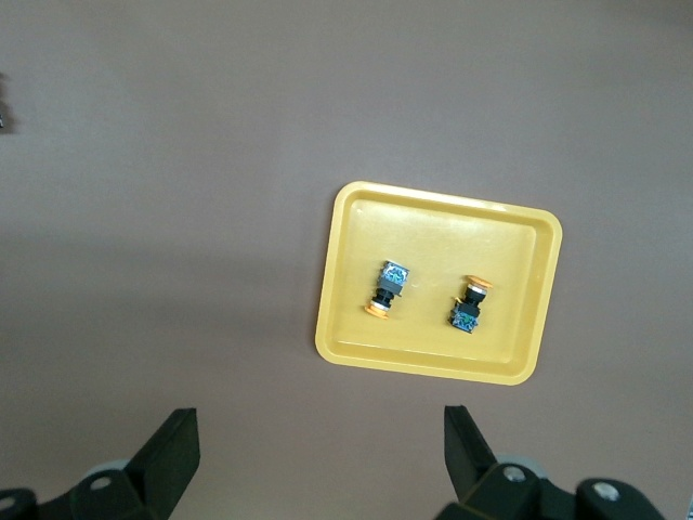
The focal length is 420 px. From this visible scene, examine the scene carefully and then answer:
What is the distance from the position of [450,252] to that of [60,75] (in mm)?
601

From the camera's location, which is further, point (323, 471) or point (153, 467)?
point (323, 471)

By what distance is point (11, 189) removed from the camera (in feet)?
1.907

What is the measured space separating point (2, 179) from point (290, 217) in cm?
40.3

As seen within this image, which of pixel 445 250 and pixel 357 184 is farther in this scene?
pixel 445 250

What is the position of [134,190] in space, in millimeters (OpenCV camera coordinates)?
(-304, -102, 591)

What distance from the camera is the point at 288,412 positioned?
641mm

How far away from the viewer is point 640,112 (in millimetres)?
614

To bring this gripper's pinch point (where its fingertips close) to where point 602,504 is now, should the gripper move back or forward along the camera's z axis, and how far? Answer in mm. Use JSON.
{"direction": "back", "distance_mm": 73}

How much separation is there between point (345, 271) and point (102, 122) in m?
0.399

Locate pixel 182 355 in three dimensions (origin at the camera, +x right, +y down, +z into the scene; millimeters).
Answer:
(-248, 140, 623)

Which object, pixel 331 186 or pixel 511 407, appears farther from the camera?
pixel 511 407

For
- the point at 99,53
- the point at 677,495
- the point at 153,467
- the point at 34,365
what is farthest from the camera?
the point at 677,495

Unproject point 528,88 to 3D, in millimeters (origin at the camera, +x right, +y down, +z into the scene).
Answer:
(261, -251, 602)

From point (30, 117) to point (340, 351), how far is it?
0.541m

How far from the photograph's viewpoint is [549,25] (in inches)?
23.33

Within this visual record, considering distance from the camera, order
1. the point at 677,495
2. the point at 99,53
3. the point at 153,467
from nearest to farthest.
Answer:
the point at 153,467, the point at 99,53, the point at 677,495

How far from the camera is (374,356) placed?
0.619m

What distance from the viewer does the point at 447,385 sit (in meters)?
0.650

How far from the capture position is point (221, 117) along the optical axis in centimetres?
58.5

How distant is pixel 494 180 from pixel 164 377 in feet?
1.878

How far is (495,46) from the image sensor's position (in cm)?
59.2

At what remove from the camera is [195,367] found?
62.6cm

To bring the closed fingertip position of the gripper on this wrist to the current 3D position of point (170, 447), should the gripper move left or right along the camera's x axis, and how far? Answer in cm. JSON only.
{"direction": "left", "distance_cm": 4.4}

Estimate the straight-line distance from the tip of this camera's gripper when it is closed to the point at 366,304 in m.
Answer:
0.467

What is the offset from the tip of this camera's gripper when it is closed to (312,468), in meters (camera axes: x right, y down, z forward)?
(-0.047, 0.265, 0.491)

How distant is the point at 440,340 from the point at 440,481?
23.3 cm
